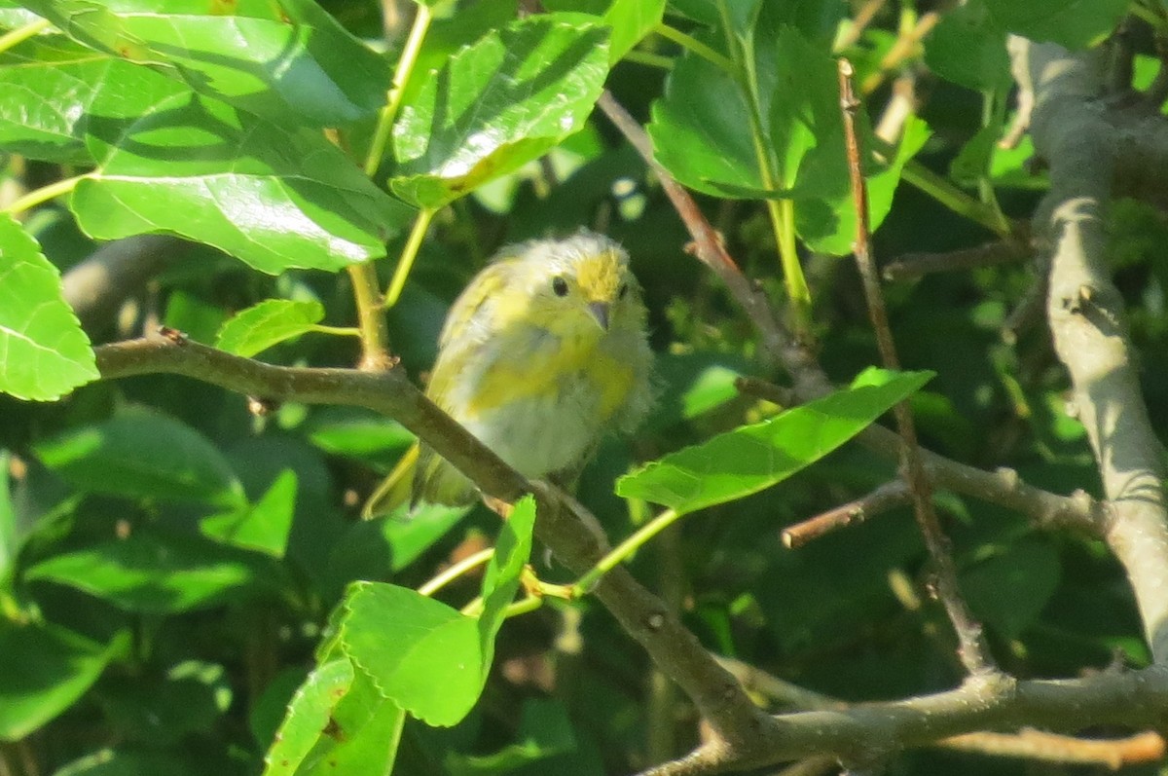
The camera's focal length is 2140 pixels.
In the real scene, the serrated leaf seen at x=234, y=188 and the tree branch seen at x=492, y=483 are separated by 12.0 cm, point to point.
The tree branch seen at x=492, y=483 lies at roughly 65.8 cm from the camera.
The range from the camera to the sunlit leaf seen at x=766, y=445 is 59.7 cm.
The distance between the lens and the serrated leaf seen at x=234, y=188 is 62.0 cm.
